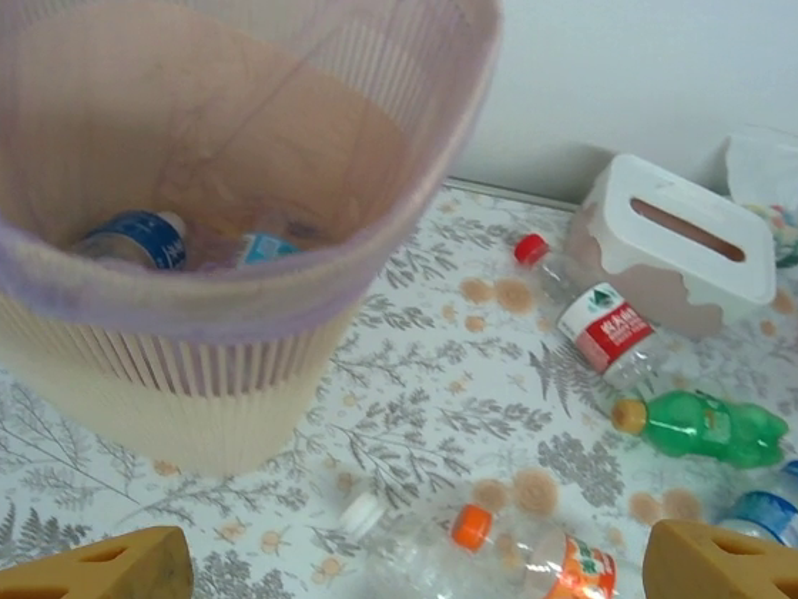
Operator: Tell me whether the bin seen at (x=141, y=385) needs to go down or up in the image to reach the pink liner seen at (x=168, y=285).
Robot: up
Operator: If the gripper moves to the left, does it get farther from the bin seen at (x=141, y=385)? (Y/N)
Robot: N
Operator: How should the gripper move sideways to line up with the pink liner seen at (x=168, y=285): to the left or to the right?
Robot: left
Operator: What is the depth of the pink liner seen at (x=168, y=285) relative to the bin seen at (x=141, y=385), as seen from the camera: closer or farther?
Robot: closer
